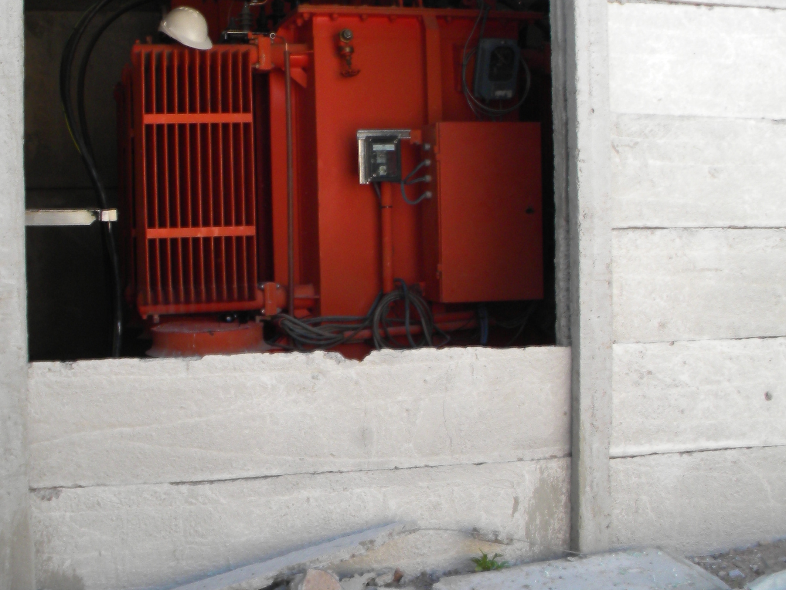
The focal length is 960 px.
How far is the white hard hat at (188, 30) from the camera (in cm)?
428.9
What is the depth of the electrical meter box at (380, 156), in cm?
412.9
